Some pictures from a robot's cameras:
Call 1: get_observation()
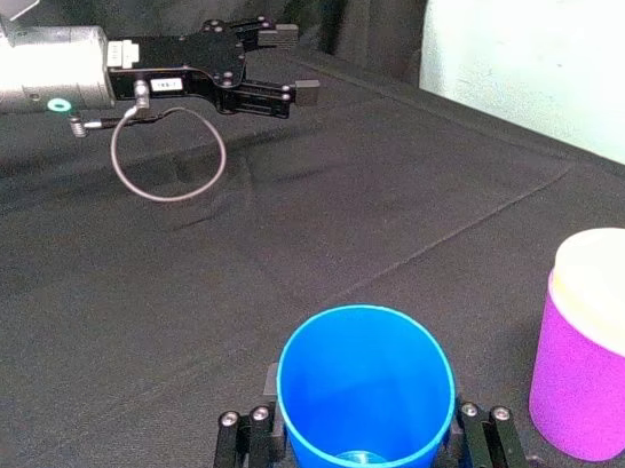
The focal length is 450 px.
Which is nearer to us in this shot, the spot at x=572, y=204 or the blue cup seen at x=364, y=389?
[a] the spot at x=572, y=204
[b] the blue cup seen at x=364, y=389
b
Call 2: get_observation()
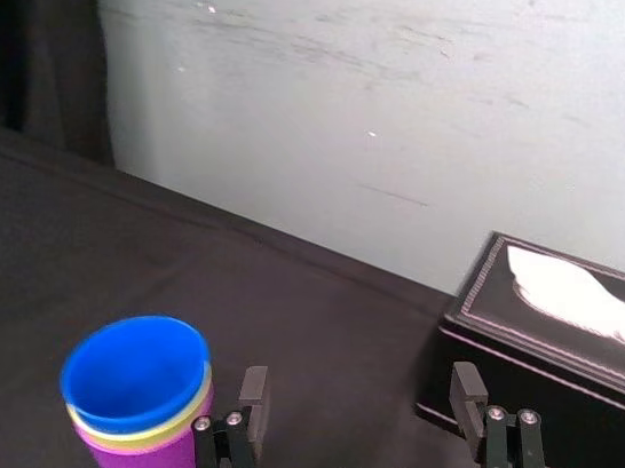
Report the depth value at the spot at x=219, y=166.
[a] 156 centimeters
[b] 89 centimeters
b
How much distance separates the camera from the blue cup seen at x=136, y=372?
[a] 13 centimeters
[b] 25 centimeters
b
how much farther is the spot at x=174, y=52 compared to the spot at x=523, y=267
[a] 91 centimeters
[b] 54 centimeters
b
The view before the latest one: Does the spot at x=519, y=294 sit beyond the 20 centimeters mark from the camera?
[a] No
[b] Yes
b
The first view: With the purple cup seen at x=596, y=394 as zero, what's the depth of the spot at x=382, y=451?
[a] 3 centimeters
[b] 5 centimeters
a
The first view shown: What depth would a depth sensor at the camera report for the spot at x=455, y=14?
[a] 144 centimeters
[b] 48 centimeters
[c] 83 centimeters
c
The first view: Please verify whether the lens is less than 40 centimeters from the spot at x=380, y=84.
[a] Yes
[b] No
b
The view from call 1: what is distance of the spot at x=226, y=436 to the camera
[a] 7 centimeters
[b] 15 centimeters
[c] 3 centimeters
b
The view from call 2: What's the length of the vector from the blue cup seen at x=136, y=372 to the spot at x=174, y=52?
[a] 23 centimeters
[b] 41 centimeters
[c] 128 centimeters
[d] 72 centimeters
d
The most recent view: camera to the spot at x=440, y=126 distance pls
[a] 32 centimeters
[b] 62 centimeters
b
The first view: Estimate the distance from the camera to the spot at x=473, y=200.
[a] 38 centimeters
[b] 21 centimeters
a
